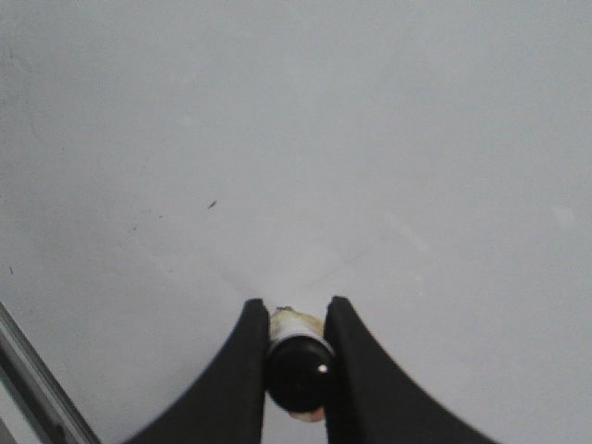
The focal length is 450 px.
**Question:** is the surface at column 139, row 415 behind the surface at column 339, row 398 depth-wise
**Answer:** yes

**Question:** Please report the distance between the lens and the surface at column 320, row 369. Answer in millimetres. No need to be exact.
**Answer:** 83

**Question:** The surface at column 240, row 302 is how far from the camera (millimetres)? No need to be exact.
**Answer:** 215

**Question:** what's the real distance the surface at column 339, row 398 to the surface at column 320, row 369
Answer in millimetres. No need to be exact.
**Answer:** 7

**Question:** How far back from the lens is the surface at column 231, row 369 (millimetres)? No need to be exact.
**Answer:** 82

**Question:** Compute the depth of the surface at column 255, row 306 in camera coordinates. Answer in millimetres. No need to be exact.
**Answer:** 110

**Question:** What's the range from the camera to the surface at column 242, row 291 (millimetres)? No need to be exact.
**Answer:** 214

